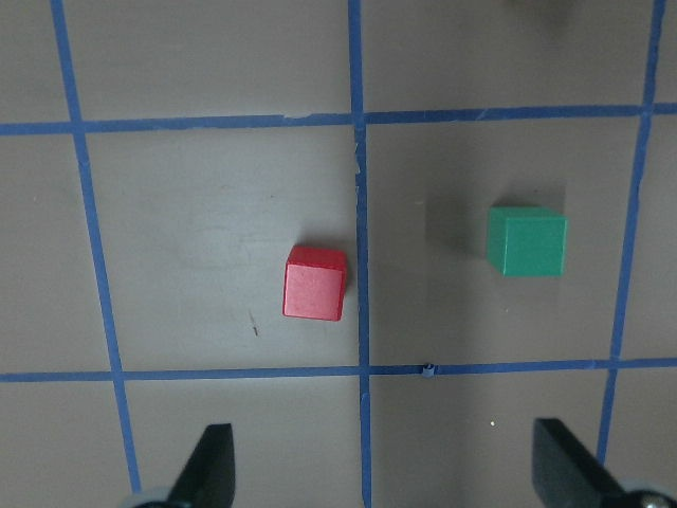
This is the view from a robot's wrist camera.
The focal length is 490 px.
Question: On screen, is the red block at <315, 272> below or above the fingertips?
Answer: above

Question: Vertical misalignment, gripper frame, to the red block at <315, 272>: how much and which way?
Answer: 1.7 centimetres up

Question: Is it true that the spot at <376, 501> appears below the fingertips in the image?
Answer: yep

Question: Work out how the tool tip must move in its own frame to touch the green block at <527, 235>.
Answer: 13.2 centimetres right, 4.8 centimetres up and 23.4 centimetres forward

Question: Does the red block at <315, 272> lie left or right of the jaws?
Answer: left

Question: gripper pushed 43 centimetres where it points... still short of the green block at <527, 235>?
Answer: nope

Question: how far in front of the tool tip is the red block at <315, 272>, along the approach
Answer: 24.1 centimetres

